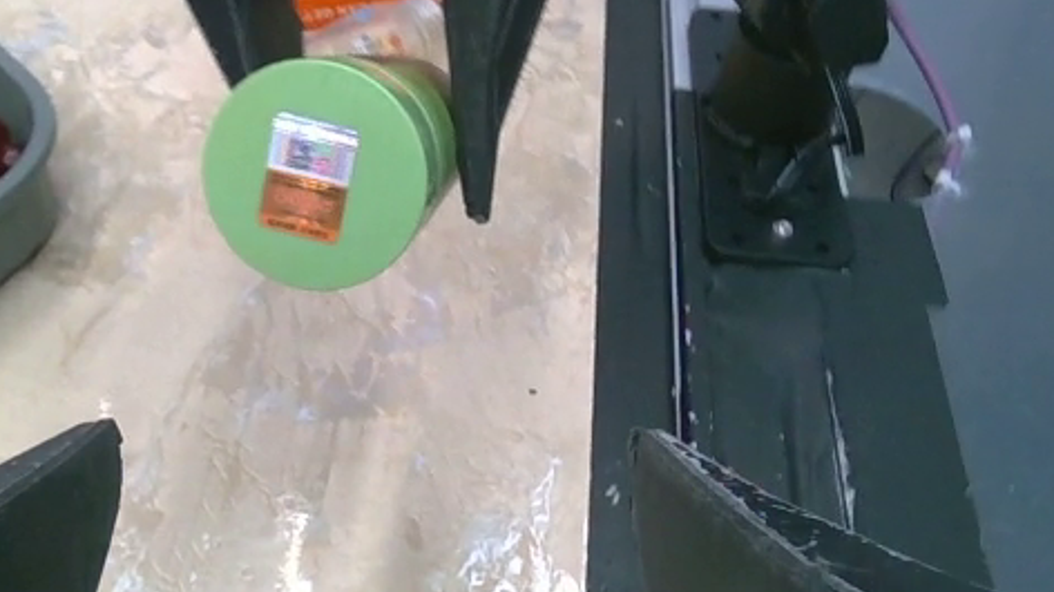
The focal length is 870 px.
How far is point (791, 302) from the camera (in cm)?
40.7
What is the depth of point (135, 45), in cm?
52.5
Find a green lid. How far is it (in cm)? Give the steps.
Location: (329, 157)
Edge pixels: (329, 59), (329, 289)
Size in pixels = 289 - 59 = 230 px
True size ≈ 4.8 cm
Distance = focal length * true size / size in pixels = 870 * 4.8 / 230 = 18.2 cm
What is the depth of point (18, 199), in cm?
38.0
